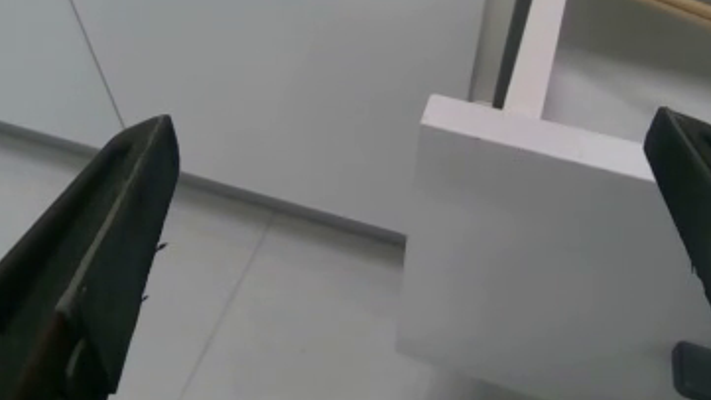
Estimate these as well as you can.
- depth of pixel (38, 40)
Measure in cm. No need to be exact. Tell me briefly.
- 67 cm or so.
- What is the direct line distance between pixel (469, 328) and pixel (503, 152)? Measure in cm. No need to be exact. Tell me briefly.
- Around 14 cm.
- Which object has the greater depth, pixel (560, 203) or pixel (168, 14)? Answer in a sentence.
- Pixel (168, 14) lies farther out.
